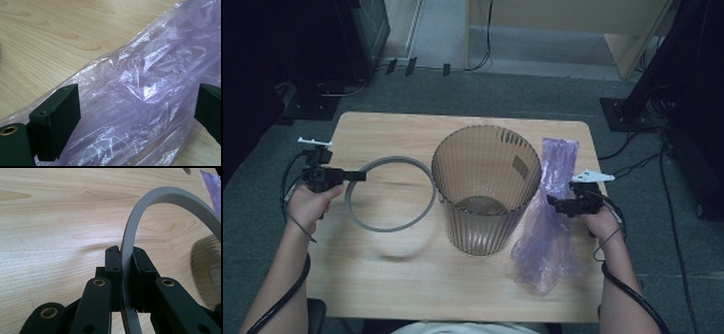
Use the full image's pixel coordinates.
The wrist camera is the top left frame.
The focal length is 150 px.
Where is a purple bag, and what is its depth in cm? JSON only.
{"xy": [159, 86], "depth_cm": 13.0}
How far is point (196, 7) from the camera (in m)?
0.188
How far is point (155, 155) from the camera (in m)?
0.102
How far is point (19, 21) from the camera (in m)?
0.188
